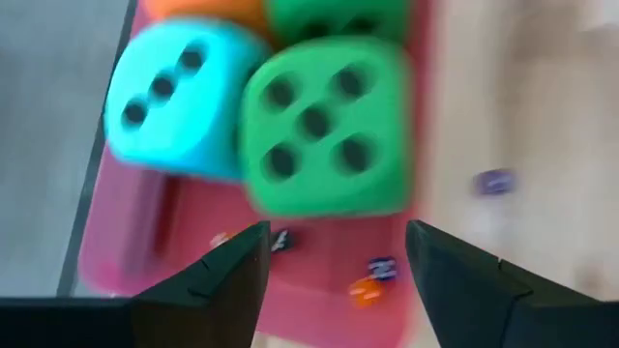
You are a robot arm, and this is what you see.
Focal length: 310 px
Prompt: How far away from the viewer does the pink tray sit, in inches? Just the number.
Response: 8.9

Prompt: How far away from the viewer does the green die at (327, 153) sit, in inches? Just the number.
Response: 5.2

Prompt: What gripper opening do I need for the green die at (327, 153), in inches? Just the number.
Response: 2.9

